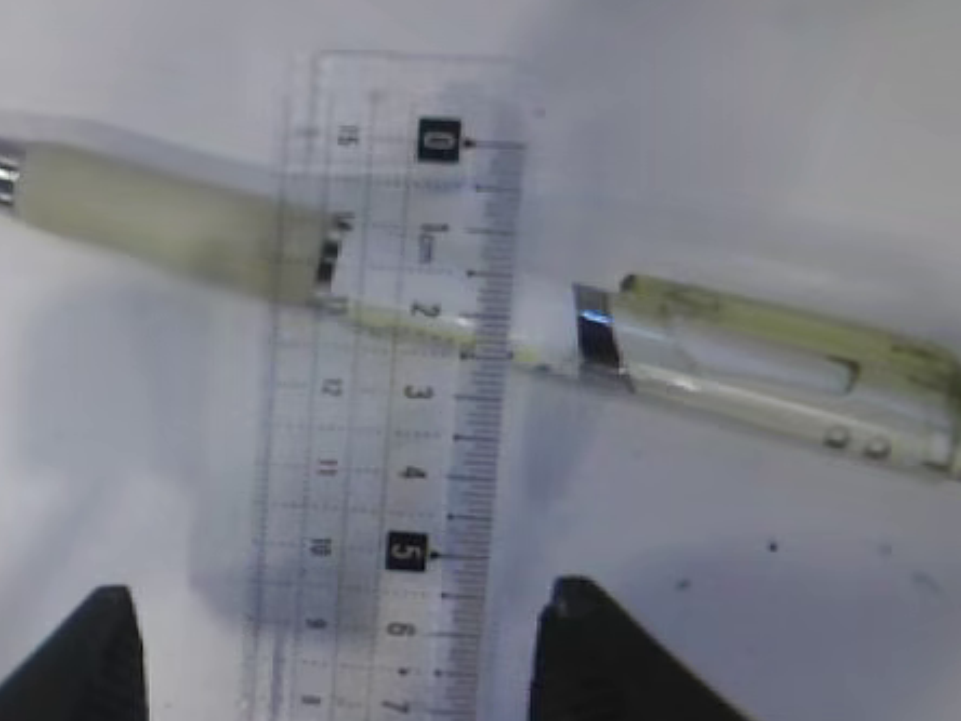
* **the pale pen @ (146, 204) distance from fingertips (inches):** 2.1
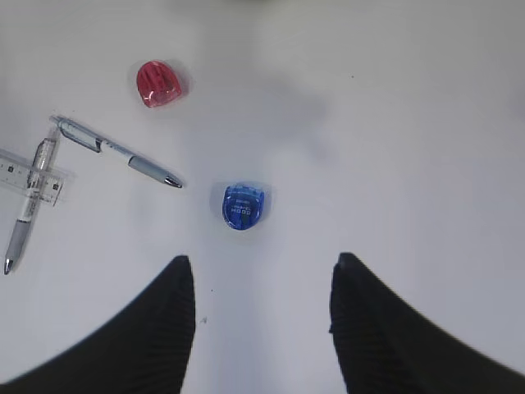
* **the blue pencil sharpener distance from fingertips (inches):** 9.8
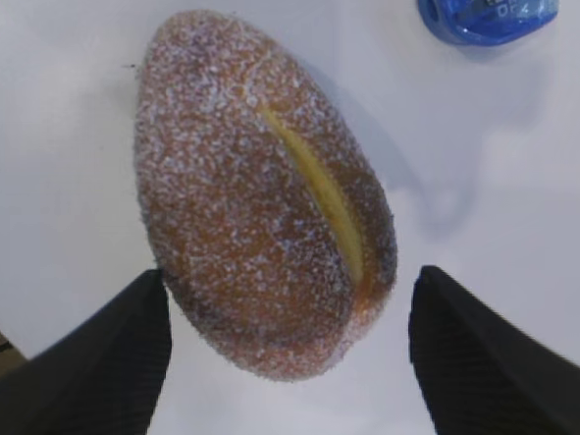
* **the bread distance from fingertips (inches):** 1.0
